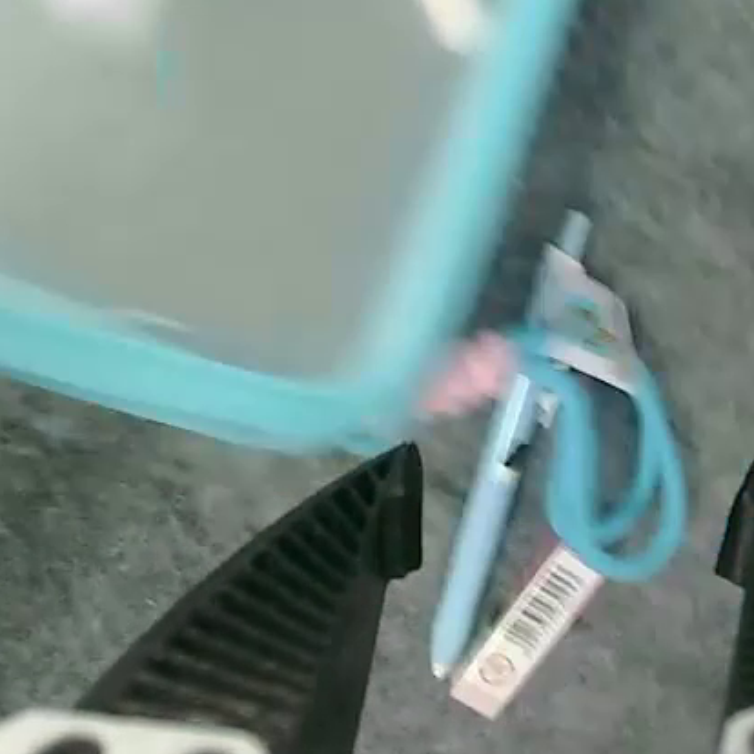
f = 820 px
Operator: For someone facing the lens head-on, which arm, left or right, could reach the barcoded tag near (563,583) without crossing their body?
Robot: left
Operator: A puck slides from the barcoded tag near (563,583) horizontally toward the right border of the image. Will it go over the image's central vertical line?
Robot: no
